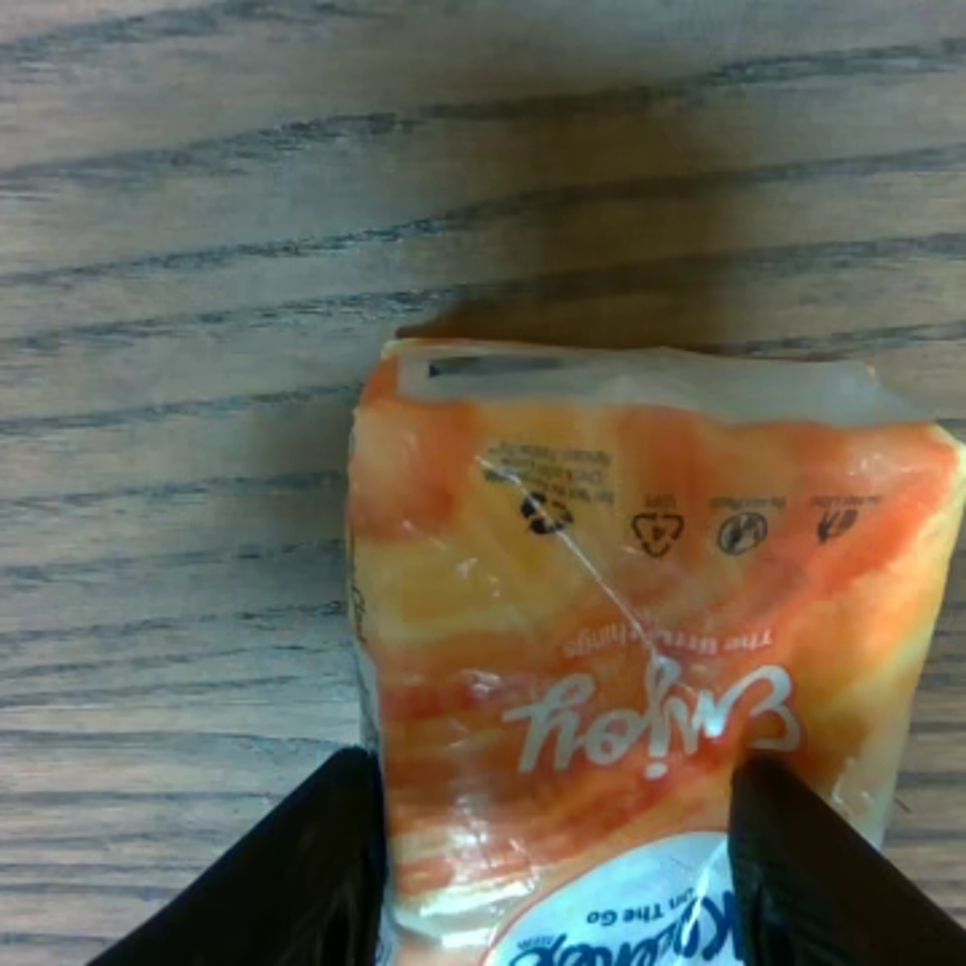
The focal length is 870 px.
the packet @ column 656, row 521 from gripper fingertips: 1.5 inches
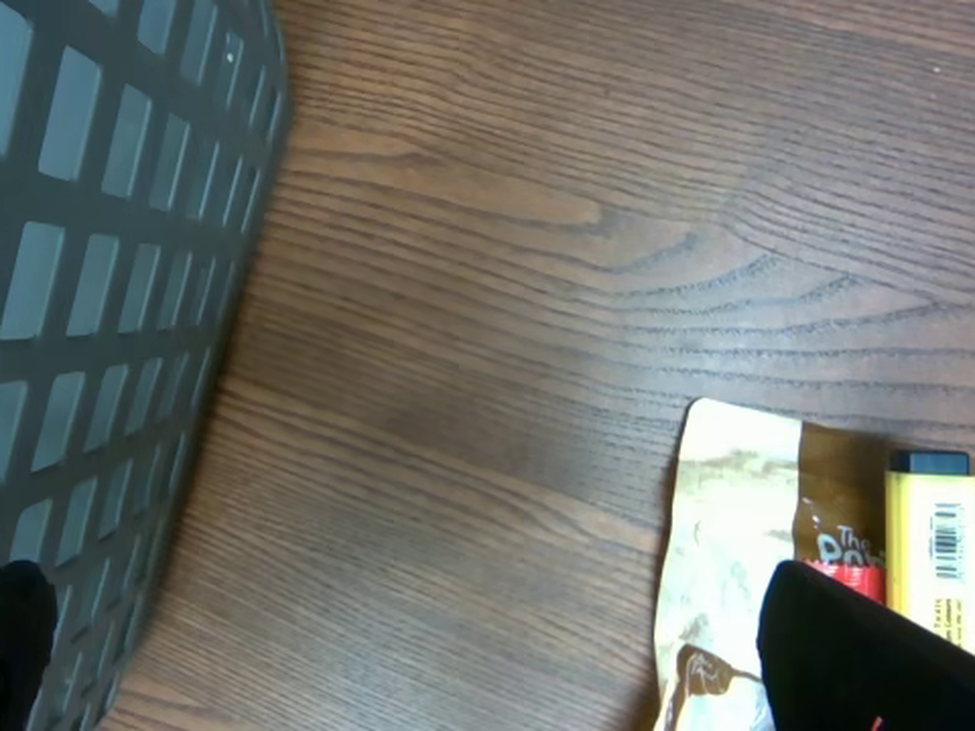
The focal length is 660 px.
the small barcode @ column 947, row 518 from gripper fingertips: 8.9 inches
